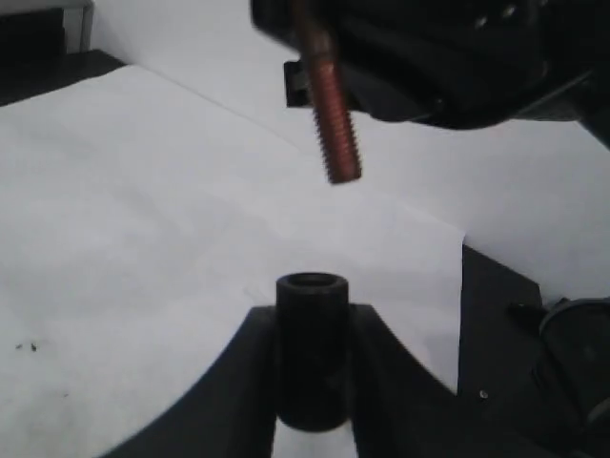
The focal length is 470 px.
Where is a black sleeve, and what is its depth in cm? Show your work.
Position in the image: (312, 352)
Opposite edges: (313, 272), (313, 431)
Span in the image = 431 - 272 = 159 px
Real span ~ 3.7 cm
Depth = focal length * real span / span in the image = 470 * 3.7 / 159 = 10.9 cm
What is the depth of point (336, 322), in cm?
10.8
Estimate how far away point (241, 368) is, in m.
0.086
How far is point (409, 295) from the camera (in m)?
0.507
